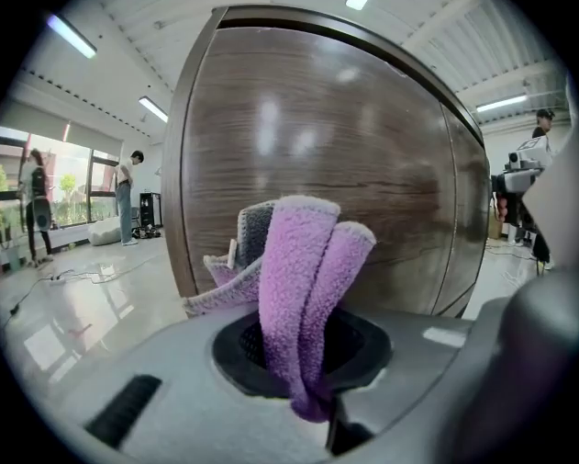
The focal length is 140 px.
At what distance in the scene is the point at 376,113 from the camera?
0.377ft

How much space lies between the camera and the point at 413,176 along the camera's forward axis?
0.132m

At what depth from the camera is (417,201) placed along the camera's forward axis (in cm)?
13.8

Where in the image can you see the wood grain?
[361,161]

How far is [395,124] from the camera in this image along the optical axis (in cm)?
11.9

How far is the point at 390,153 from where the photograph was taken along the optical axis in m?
0.125

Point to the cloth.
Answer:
(302, 270)
